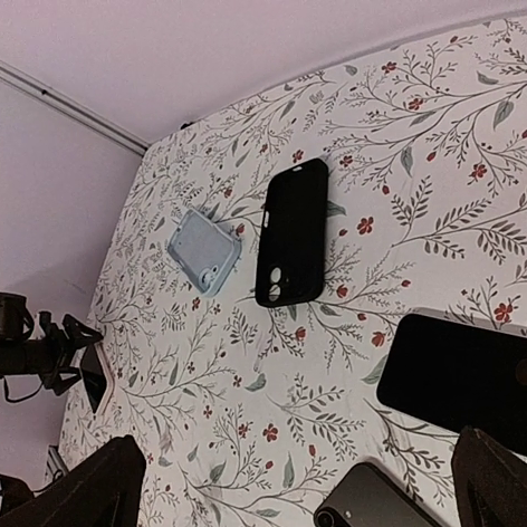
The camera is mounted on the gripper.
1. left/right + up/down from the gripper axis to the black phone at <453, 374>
Right: 4.1 inches, then down: 2.8 inches.
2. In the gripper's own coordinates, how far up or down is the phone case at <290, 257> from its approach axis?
Down: 2.4 inches.
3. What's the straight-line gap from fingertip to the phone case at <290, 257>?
About 11.0 inches.
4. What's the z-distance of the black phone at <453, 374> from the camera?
About 8.8 inches.
